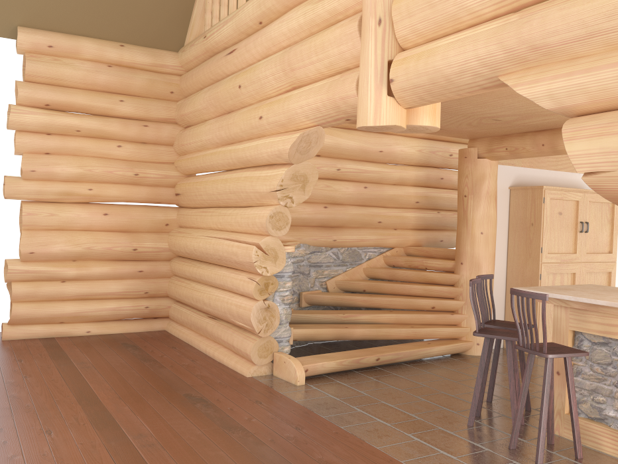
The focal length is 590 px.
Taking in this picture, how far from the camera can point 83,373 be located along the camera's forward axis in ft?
21.8

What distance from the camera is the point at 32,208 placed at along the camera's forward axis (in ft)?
27.3

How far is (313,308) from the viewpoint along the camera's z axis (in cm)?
865

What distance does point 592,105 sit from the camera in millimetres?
3274

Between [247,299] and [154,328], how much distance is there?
2966 mm

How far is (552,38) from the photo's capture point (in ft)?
11.2

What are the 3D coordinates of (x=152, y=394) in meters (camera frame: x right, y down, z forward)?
(-1.59, 1.65, 5.94)

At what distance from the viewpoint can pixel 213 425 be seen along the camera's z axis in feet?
16.8

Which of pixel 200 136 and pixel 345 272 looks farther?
pixel 345 272

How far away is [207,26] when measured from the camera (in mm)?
8675

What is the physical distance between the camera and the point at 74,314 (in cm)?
859

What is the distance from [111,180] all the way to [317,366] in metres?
4.41

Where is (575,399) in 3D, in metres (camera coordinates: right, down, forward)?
(2.12, 1.33, 4.69)

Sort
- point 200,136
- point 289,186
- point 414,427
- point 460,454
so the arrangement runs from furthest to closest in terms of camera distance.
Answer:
point 200,136 → point 289,186 → point 414,427 → point 460,454

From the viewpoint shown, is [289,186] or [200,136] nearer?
[289,186]

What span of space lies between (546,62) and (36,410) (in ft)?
16.6

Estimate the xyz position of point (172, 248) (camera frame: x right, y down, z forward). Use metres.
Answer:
(-2.12, 0.26, 9.08)

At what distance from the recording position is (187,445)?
15.3 feet

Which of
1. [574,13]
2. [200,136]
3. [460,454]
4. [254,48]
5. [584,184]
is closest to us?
[574,13]

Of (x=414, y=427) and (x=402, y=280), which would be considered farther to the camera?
(x=402, y=280)

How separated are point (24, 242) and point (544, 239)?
7.31m

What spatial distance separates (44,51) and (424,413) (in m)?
6.97

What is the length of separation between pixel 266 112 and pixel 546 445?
167 inches
